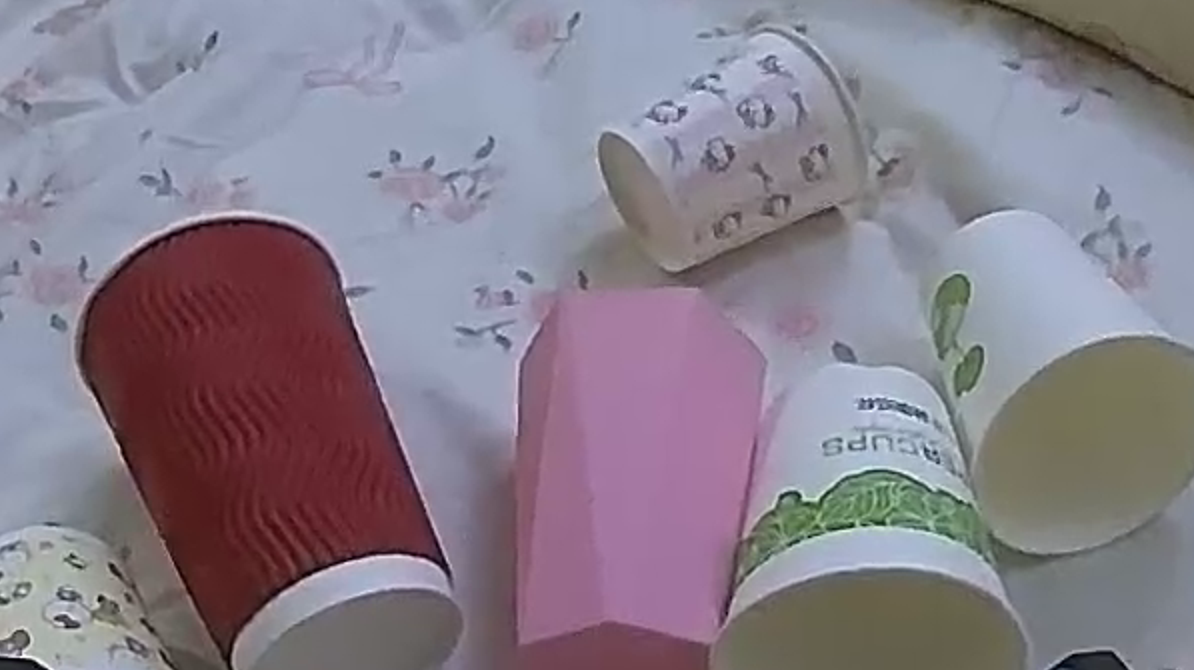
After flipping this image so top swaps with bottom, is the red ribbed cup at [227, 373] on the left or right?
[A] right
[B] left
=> [B] left
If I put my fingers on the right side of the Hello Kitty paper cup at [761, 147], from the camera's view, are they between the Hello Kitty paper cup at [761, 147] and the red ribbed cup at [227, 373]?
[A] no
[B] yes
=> [A] no
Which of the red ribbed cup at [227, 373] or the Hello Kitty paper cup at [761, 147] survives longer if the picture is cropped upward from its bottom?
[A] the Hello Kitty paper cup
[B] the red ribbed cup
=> [A] the Hello Kitty paper cup
